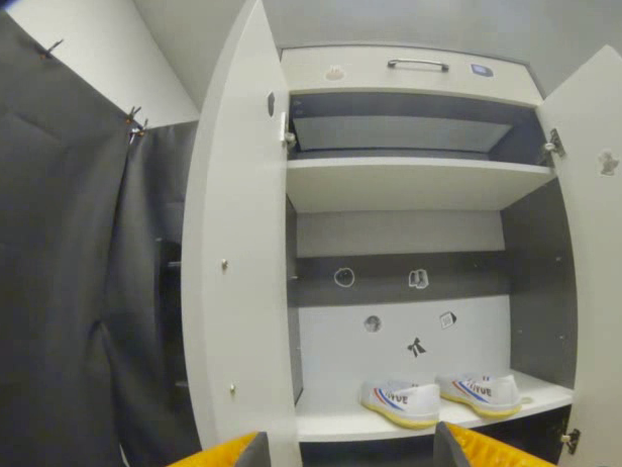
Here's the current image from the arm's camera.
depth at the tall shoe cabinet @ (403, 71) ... 53.6 cm
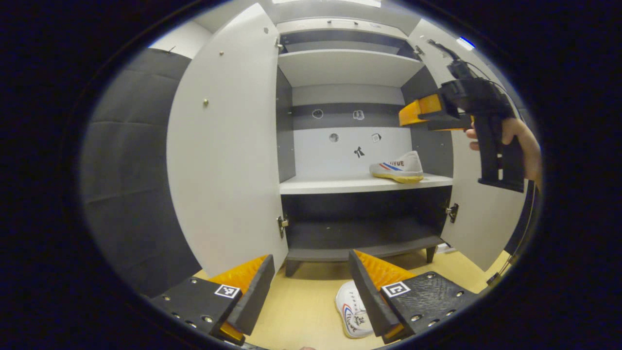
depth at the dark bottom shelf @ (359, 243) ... 38.0 cm
